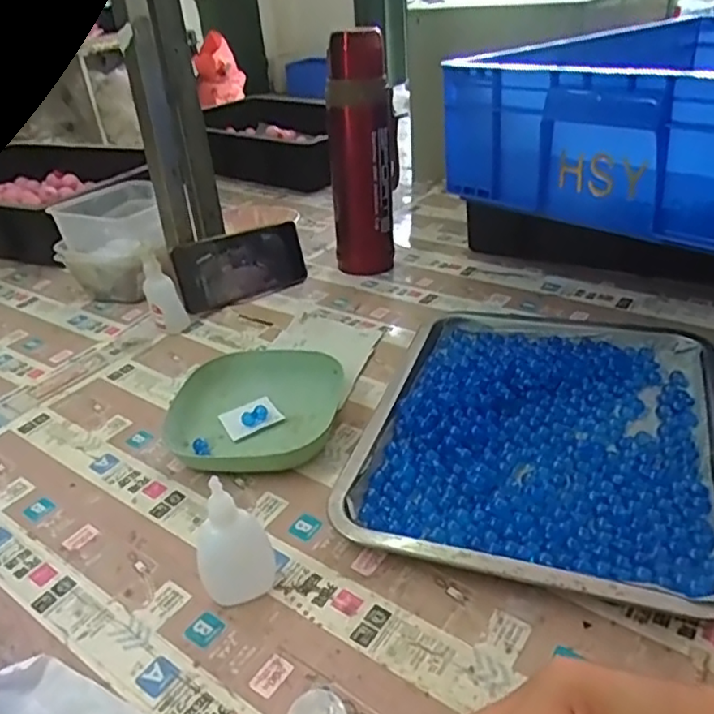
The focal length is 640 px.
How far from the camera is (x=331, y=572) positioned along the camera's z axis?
42.1 cm

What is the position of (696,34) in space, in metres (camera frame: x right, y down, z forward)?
(0.529, -0.502, 0.996)

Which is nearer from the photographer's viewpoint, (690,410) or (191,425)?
(690,410)

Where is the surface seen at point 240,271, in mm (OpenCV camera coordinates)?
(-136, -100, 745)

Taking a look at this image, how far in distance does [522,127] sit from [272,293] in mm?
334

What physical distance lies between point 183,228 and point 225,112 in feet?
2.781

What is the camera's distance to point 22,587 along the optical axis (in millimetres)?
432

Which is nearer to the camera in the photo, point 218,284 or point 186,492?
point 186,492

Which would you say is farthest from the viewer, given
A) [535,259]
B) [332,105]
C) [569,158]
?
[535,259]

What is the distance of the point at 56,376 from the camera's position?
653 millimetres

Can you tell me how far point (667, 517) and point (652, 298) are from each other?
34.0 cm

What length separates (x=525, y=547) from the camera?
405 mm

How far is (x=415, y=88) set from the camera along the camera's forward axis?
1.103 metres

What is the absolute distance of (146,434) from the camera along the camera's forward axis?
0.560m

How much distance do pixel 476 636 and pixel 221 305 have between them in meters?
0.491

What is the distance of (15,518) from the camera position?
1.601 ft

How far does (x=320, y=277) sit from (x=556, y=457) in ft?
1.369

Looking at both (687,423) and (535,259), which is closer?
(687,423)

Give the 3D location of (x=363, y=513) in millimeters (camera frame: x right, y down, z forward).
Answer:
(4, 109, 443)

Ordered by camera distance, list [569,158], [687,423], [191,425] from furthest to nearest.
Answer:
[569,158], [191,425], [687,423]

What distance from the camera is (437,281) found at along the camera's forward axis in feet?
2.552

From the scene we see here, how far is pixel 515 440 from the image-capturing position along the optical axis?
49.3 centimetres

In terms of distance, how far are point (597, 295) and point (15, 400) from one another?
2.020 ft
